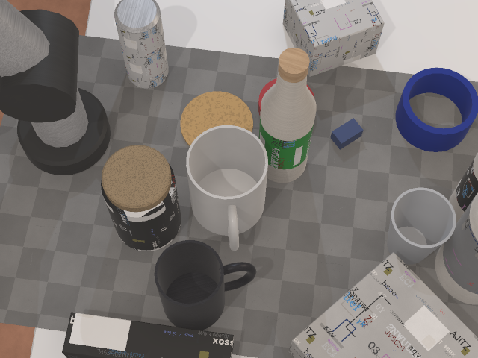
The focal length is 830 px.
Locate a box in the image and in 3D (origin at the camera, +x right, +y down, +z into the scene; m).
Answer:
[333,30], at (0.115, -0.181, 1.012)

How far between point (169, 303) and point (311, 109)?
0.826 feet

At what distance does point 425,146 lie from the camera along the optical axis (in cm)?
101.7

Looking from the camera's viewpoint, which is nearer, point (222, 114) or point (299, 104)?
point (299, 104)

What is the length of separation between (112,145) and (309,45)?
0.273m

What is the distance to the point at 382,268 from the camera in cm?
90.3

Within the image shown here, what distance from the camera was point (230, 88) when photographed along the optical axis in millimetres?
1061

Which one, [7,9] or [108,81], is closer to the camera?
[7,9]

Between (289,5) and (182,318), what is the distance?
41.7cm

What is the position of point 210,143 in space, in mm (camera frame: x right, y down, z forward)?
(-32, -40, 938)

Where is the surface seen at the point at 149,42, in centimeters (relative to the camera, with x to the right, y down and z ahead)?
(-10.4, -15.9, 96.3)

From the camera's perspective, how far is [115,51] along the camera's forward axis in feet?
3.554

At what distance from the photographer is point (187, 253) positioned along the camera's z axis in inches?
35.27

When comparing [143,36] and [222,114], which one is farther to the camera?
[222,114]

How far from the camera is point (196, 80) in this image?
106.6 centimetres

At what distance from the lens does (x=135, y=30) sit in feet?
3.084

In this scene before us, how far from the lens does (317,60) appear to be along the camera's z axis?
1.037m

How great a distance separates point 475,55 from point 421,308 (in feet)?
1.235

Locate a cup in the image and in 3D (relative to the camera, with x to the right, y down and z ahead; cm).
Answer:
[420,224], at (21.1, 5.3, 96.9)
